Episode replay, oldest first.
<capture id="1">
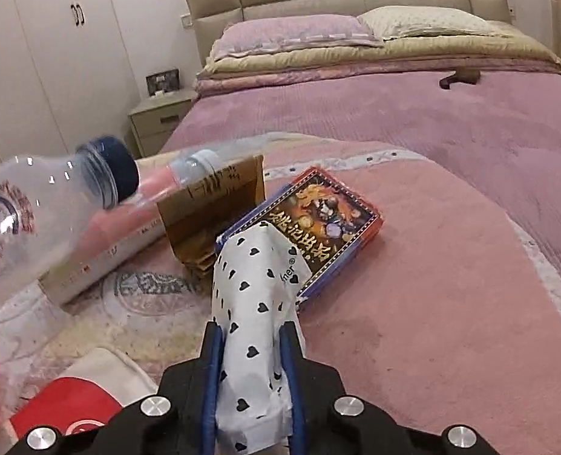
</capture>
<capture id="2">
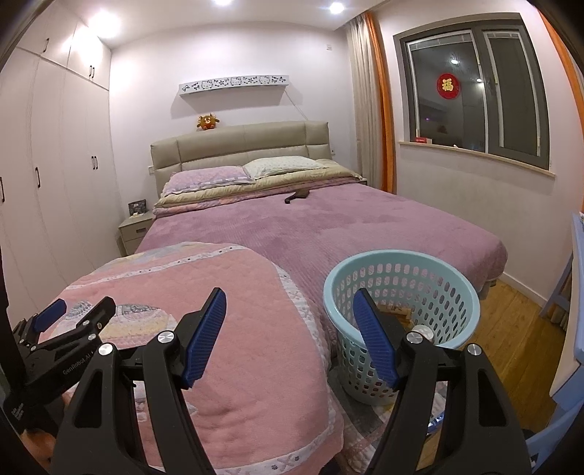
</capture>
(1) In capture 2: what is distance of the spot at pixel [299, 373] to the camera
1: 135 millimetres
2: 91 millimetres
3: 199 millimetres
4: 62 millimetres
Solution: 3: 199 millimetres
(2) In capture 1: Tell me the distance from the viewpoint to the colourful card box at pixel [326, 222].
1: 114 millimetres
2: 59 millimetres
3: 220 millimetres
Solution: 3: 220 millimetres
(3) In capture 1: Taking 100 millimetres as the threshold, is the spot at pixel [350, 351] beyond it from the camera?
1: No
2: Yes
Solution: 2: Yes
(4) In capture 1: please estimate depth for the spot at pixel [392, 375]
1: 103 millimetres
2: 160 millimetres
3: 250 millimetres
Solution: 2: 160 millimetres
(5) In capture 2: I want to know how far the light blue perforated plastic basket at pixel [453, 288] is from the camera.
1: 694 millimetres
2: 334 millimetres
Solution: 2: 334 millimetres
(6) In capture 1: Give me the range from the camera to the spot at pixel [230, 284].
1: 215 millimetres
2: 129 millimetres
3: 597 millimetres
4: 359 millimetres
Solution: 2: 129 millimetres
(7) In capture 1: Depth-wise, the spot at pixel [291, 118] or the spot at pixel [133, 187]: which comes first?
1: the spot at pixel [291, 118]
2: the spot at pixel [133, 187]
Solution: 2: the spot at pixel [133, 187]
